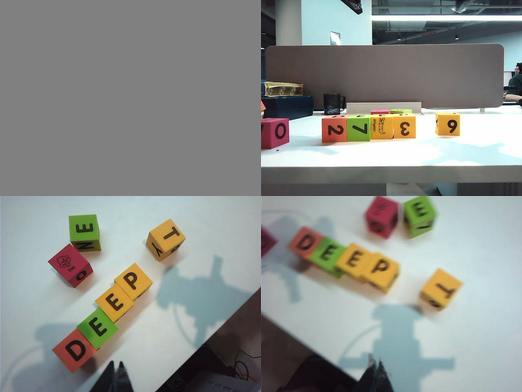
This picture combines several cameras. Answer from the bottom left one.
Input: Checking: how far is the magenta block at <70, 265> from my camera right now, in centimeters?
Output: 32.6 cm
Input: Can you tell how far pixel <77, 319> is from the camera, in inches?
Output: 14.1 in
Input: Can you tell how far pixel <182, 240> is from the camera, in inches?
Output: 13.8 in
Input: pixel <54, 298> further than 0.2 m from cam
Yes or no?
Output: Yes
